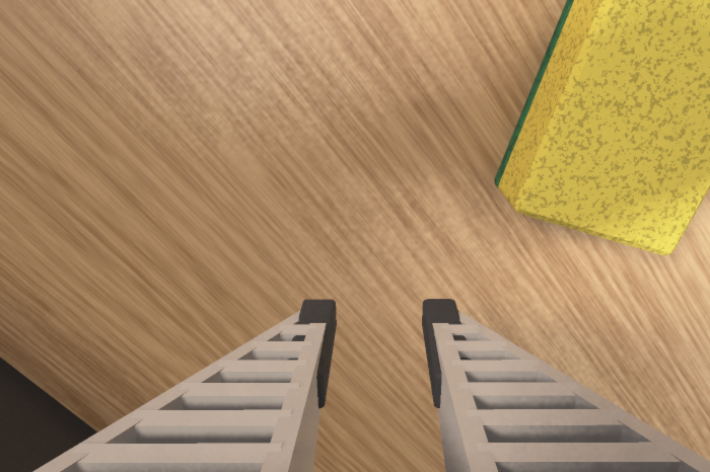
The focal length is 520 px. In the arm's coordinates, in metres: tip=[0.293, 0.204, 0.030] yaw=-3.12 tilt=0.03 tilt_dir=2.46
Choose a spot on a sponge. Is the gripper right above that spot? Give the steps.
Sponge: pixel (641, 111)
Going straight down, the gripper lands at: (374, 192)
Offset right in the image ≈ 0.079 m
Offset up in the image ≈ 0.034 m
Image right, in the arm's axes = (cos(yaw), sin(yaw)) = (cos(-3.12), sin(-3.12)) = (-1.000, -0.022)
Image up, in the arm's axes = (-sin(yaw), cos(yaw)) = (0.022, -1.000)
Move = offset right × image right + offset up × image up = 0.079 × (-1.000, -0.022) + 0.034 × (0.022, -1.000) = (-0.078, -0.036) m
Target = tip + move = (0.293, 0.204) + (-0.078, -0.036) = (0.215, 0.168) m
Distance to move = √((-0.078)² + (-0.036)²) = 0.086 m
Lined up (within 0.02 m)? 0.086 ≥ 0.02, so no
